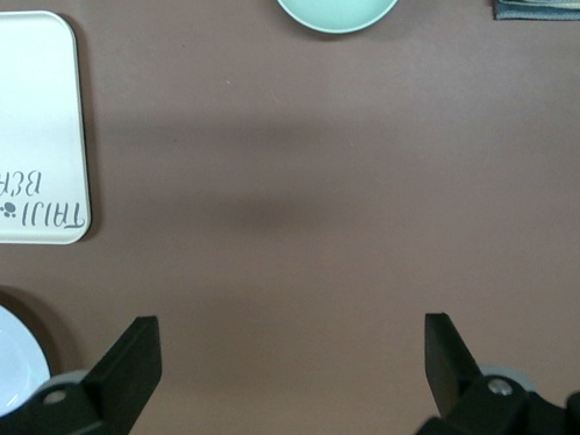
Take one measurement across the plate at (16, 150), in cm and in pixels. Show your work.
True span ~ 26.9 cm
Opposite edges: (19, 12), (19, 242)
Apparent span = 242 - 12 = 230 px
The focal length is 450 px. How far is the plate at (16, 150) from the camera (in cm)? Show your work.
Depth = focal length * true span / apparent span = 450 * 26.9 / 230 = 52.6 cm
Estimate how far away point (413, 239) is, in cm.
49.3
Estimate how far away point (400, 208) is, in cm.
49.0
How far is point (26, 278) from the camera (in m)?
0.547
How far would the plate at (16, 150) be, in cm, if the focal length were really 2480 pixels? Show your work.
Depth = focal length * true span / apparent span = 2480 * 26.9 / 230 = 290.1 cm
